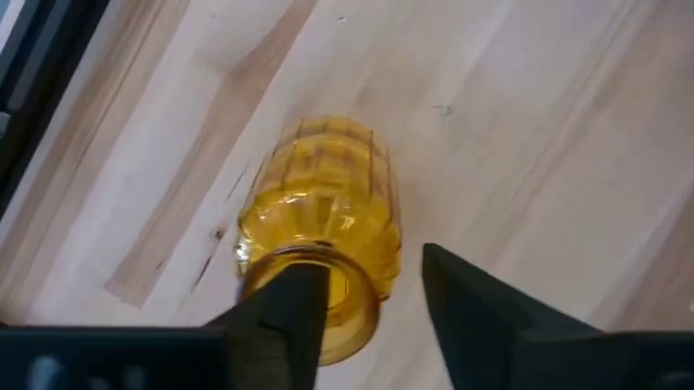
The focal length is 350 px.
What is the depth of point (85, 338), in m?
0.034
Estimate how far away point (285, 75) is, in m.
0.188
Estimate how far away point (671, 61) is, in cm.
18.4
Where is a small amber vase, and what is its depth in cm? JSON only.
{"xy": [319, 217], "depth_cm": 9.9}
